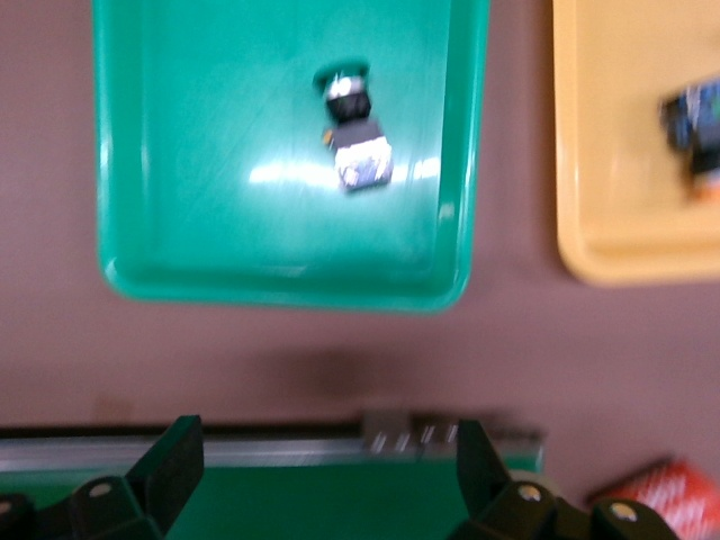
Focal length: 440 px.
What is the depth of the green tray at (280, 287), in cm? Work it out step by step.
True size ≈ 25.2 cm
Edge pixels: (97, 156), (477, 156)
Size in the image = 477 - 97 = 380 px
Distance from the camera = focal length · true size / size in the image = 440 · 25.2 / 380 = 29.2 cm
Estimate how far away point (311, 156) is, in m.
0.310
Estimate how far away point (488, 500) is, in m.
0.113
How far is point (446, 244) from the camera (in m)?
0.308
